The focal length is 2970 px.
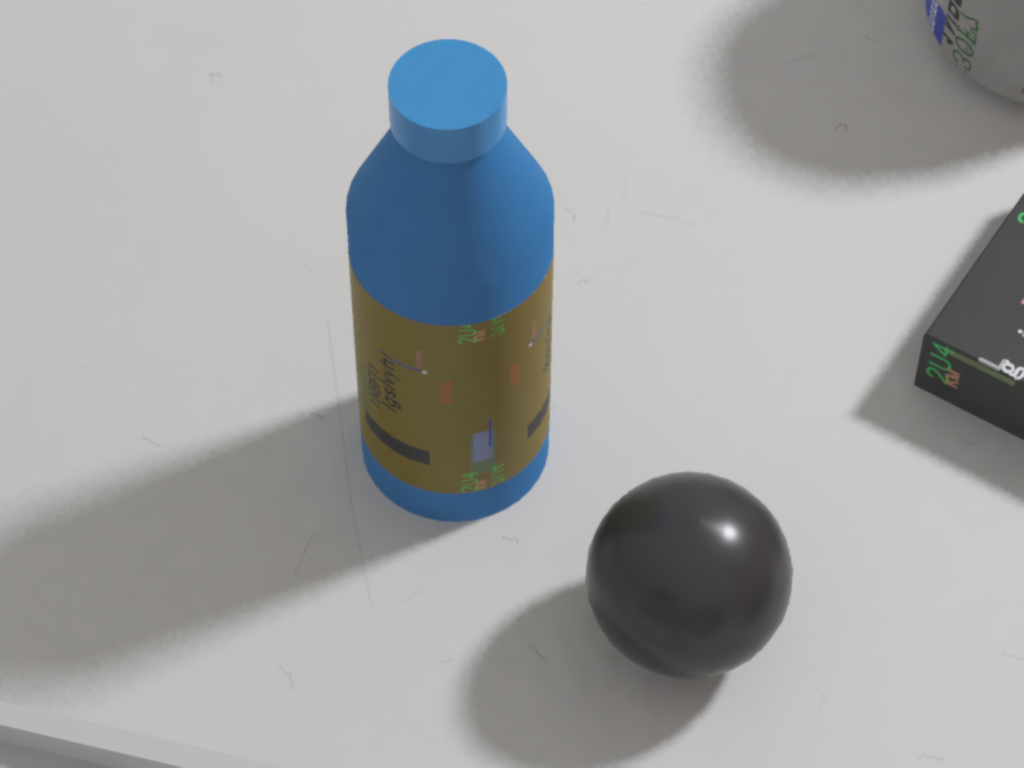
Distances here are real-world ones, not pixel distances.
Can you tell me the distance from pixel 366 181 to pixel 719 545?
0.134m

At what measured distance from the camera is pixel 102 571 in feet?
2.782

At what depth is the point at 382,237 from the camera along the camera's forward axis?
2.516 ft

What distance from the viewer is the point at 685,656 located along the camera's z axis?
0.795 meters

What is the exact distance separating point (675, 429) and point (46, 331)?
0.192 metres

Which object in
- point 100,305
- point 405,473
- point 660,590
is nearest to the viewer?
point 660,590

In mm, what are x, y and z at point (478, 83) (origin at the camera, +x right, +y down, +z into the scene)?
(-8, -75, 743)

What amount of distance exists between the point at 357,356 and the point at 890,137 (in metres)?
0.212

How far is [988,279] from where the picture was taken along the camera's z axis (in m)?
0.876

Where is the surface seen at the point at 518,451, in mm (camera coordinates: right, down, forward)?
(2, 19, 841)

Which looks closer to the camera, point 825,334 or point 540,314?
point 540,314

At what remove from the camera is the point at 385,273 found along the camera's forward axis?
770 mm

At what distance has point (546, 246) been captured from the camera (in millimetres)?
780

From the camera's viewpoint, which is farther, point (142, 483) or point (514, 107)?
point (514, 107)

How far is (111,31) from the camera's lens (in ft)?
3.171

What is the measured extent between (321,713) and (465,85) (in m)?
0.188

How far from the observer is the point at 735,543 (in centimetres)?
79.0
